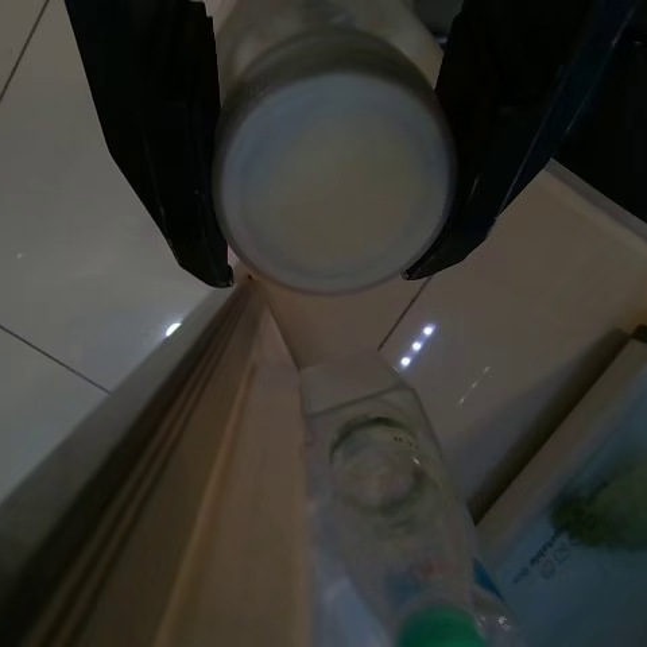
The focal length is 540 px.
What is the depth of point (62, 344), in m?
0.799
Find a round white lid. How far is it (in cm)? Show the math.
Location: (333, 169)
Endpoints: (216, 181), (452, 181)
Apparent size = 452 - 216 = 236 px
Physical size: about 3.5 cm
Distance from the camera = focal length * physical size / apparent size = 540 * 3.5 / 236 = 8.0 cm
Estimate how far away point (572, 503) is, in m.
0.683
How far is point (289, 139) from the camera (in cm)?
7.6
